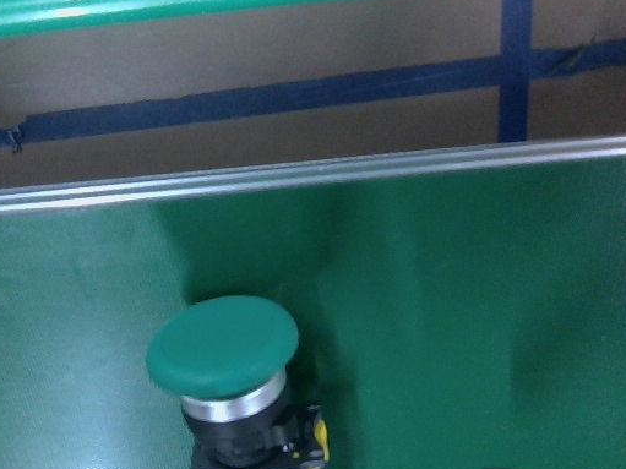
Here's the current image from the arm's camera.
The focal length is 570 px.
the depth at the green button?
5.6 in
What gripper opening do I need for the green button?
1.5 in
